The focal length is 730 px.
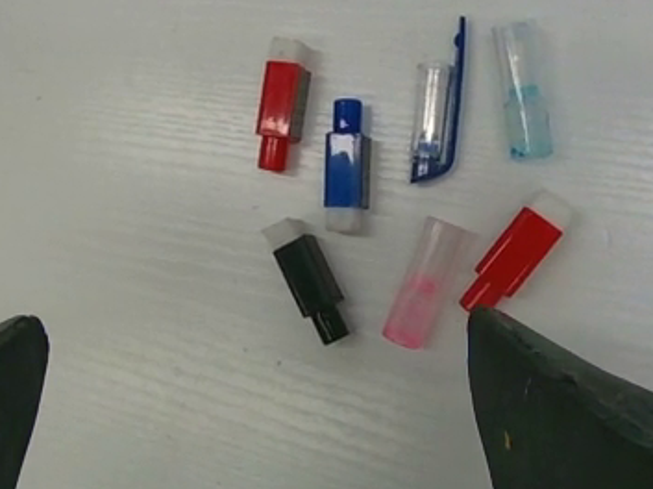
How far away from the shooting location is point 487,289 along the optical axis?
0.681 ft

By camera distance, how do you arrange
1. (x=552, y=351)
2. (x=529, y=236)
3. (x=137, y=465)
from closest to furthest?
(x=552, y=351), (x=529, y=236), (x=137, y=465)

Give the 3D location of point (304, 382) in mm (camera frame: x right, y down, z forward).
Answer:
(-7, 44, 232)

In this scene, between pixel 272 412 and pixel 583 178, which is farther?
pixel 272 412

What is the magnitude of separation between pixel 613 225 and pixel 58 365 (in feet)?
0.621

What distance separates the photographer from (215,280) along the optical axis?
24.0 cm

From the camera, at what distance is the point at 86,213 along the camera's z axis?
254mm

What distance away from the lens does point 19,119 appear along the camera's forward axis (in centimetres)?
26.2

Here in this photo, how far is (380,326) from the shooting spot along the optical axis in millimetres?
225

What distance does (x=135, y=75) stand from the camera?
0.815 feet

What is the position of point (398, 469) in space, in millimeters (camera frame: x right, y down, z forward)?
(22, 68, 224)

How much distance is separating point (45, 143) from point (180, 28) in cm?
6.6

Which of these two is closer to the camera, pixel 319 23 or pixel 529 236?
pixel 529 236

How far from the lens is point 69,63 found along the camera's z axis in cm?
25.6

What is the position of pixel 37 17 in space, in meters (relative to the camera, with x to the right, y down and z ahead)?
(-0.106, -0.083, 0.260)

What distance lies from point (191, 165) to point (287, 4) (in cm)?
6.1

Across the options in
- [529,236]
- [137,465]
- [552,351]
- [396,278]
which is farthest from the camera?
[137,465]

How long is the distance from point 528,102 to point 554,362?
11.4cm

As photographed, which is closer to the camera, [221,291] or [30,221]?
[221,291]

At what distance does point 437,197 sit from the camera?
0.220 metres

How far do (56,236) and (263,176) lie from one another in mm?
82

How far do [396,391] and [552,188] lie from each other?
75mm

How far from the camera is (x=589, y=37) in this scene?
0.208 meters
